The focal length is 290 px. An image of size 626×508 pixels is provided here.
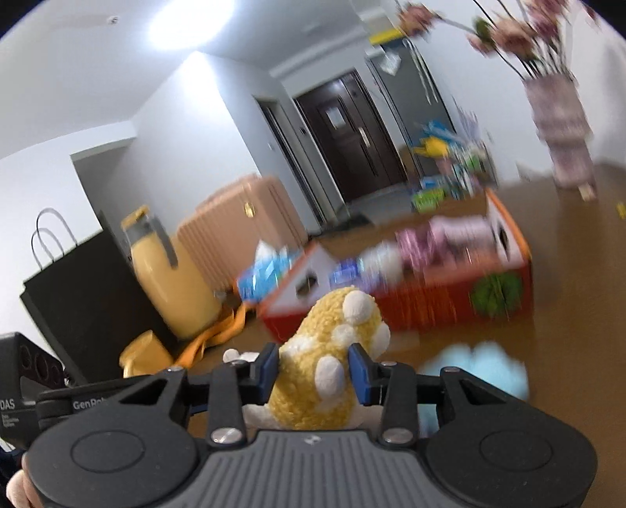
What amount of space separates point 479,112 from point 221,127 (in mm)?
2383

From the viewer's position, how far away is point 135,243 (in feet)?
1.837

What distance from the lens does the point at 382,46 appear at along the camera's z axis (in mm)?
2204

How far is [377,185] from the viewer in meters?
4.593

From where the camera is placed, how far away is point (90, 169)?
127.61 inches

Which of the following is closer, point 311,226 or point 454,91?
point 454,91

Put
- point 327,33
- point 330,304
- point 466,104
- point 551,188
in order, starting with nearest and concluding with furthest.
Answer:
point 330,304 < point 551,188 < point 466,104 < point 327,33

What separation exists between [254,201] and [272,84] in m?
4.286

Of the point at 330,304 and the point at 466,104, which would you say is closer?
the point at 330,304

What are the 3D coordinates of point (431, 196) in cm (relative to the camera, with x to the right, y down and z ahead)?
(112.1, -81.5, 253.7)

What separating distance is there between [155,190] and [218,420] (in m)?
3.854

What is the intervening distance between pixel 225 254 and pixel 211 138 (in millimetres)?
2572

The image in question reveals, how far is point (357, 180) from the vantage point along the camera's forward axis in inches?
182.74

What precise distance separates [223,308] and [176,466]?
2.230ft

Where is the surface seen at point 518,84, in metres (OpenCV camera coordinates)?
(0.825, -0.800, 0.743)

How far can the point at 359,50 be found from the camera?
11.314 feet

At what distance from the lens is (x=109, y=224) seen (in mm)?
3682

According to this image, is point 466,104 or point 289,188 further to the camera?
point 289,188

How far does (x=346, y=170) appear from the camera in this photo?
4.605m

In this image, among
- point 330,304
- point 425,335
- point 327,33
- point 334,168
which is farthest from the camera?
point 334,168

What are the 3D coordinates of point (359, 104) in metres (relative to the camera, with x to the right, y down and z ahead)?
(0.720, -2.835, 3.985)

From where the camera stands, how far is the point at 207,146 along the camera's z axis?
8.900 ft

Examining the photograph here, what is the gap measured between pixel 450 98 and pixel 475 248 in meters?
2.420
